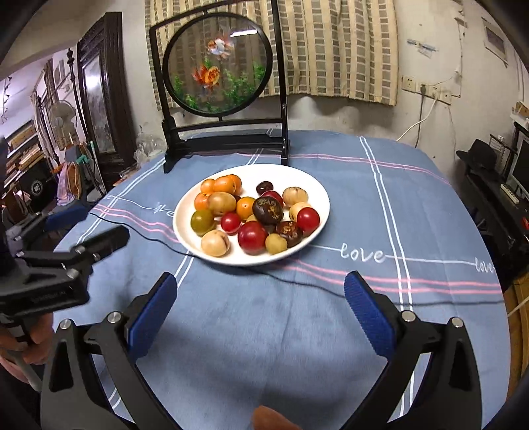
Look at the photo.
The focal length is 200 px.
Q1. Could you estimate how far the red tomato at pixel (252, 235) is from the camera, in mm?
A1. 257

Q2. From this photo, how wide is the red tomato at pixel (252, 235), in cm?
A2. 3.9

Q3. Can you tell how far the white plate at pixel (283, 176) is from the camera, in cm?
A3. 39.5

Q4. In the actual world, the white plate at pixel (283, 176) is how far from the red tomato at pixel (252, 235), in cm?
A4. 18.0

